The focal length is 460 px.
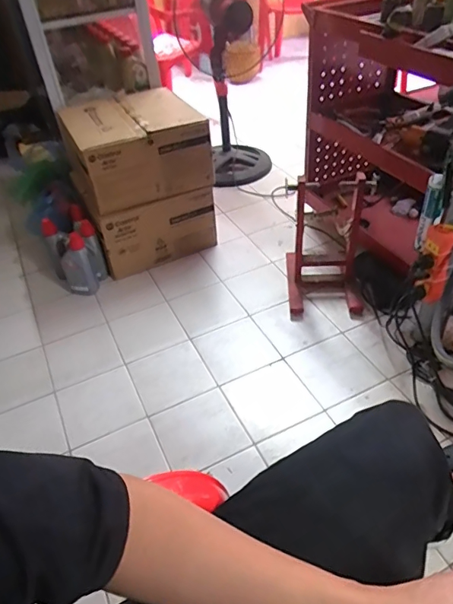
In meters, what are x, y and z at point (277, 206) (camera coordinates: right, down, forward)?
(0.224, -0.422, 2.049)

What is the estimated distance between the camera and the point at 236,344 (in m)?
1.41

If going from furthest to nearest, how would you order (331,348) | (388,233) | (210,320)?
(388,233) > (210,320) > (331,348)

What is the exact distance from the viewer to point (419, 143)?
1.45m

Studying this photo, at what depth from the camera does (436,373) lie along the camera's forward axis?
1.22 metres

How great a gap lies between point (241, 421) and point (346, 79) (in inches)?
49.67

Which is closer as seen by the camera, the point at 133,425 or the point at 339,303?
the point at 133,425

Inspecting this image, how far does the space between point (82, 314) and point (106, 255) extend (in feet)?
0.79

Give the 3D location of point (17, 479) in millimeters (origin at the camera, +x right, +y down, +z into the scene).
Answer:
(-139, 118, 309)

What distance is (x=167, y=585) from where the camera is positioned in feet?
1.13

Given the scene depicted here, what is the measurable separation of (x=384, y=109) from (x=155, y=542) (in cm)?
190.6

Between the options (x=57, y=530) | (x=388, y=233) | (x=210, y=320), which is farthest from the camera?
(x=388, y=233)

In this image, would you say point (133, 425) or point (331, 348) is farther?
point (331, 348)

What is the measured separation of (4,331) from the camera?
1541 mm

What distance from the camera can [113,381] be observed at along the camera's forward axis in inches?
52.53

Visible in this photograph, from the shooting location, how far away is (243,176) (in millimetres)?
2261

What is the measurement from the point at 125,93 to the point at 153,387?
1176 millimetres

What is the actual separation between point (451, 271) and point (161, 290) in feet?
3.08

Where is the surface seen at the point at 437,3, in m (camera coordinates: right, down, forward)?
(0.510, -0.722, 1.120)

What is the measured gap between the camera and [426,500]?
1.585 ft

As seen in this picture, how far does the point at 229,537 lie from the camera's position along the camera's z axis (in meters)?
0.36

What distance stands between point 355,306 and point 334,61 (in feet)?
2.79

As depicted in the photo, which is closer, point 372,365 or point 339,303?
point 372,365
